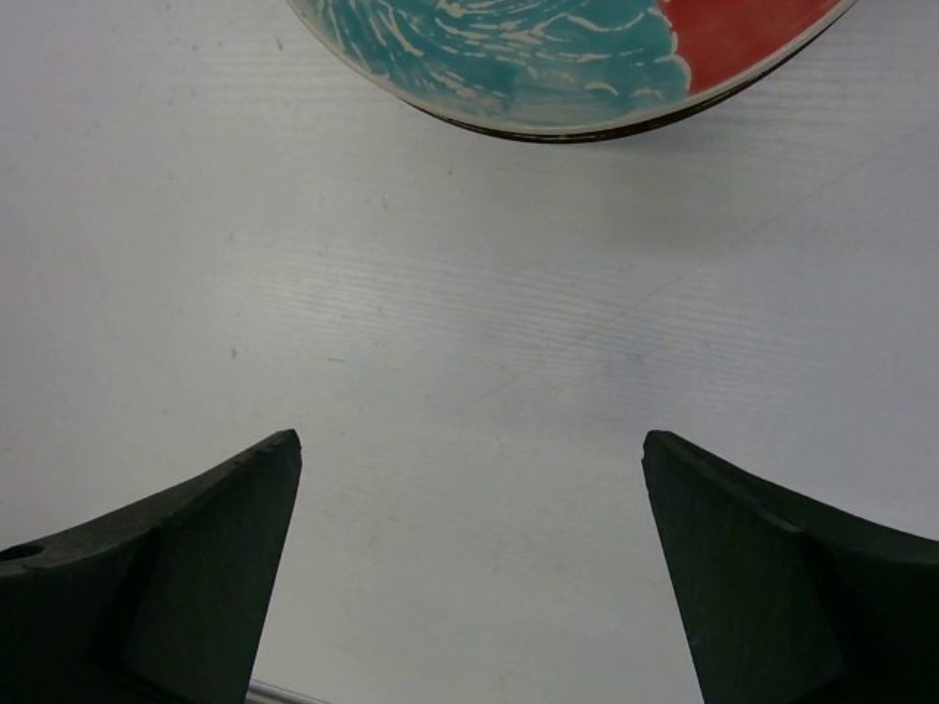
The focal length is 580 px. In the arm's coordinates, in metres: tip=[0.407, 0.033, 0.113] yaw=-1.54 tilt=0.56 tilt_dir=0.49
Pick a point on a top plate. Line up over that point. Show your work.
Top plate: at (543, 69)
Going straight down, the gripper lands at: (544, 316)
Gap right in the picture ≈ 0.006 m
Gap up in the picture ≈ 0.095 m
Picture right, in the arm's axes = (cos(yaw), sin(yaw)) = (cos(-1.54), sin(-1.54)) = (0.031, -1.000)
Picture up, in the arm's axes = (-sin(yaw), cos(yaw)) = (1.000, 0.031)
Move = gap right · picture right + gap up · picture up = 0.006 · (0.031, -1.000) + 0.095 · (1.000, 0.031) = (0.095, -0.003) m
Target = tip + move = (0.407, 0.033) + (0.095, -0.003) = (0.502, 0.030) m
Distance to move = √(0.095² + (-0.003)²) = 0.095 m
Lined up already (within 0.02 m)? 0.095 ≥ 0.02, so no
